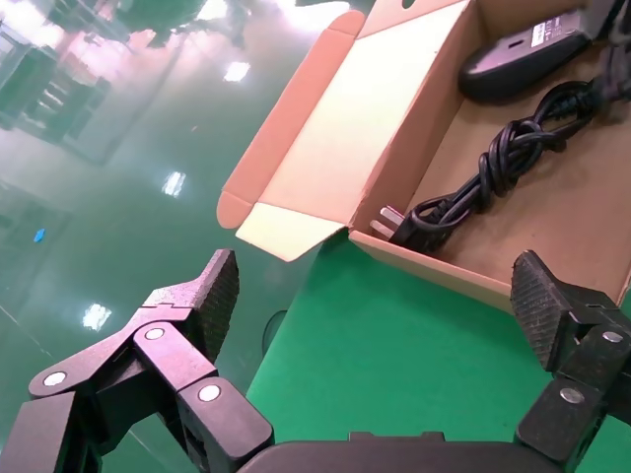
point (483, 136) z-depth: 35 cm
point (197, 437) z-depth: 9 cm
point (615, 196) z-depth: 27 cm
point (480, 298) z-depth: 28 cm
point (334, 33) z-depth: 47 cm
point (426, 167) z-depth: 36 cm
